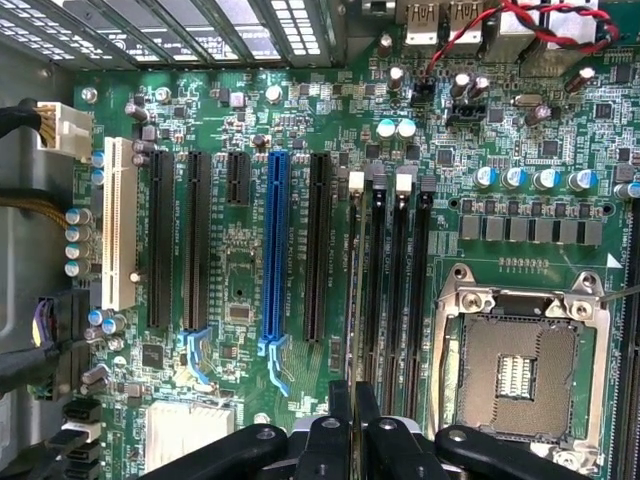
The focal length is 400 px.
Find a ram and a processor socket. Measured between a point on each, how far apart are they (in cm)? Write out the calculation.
Ram: pixel (352, 301), depth ≈ 19.2 cm
Processor socket: pixel (521, 369), depth ≈ 18.3 cm
Difference in the image plane ≈ 8.4 cm
Depth difference = 19.2 - 18.3 = 0.9 cm
Straight-line distance = √(difference in the image plane² + depth difference²) = √(8.4² + 0.9²) = 8.4 cm
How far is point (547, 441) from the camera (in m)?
0.181
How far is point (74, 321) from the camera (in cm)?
20.2
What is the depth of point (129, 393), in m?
0.211
